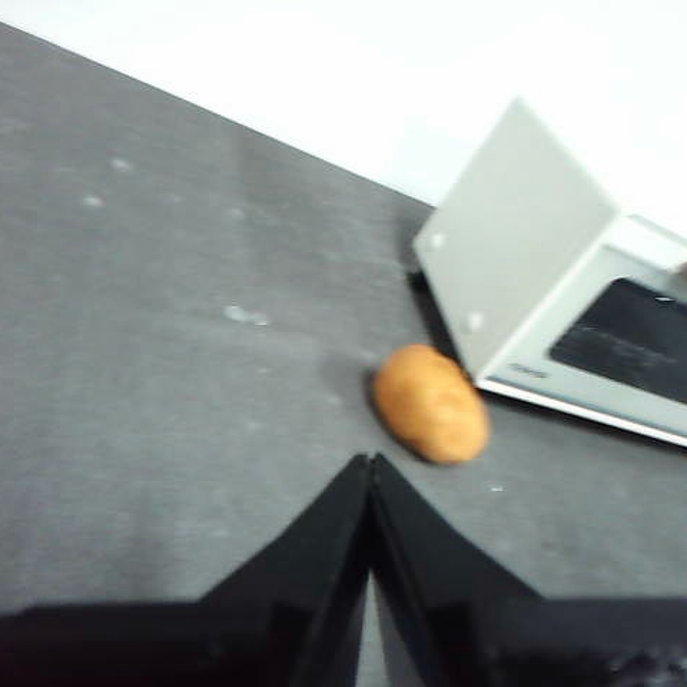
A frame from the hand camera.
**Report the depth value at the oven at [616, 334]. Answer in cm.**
51.0 cm.

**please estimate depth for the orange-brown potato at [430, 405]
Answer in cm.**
43.8 cm.

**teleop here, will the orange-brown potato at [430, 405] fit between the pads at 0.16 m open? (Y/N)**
Y.

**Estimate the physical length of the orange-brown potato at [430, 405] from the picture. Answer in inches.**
3.7 in.

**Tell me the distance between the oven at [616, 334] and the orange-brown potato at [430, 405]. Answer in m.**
0.176 m.

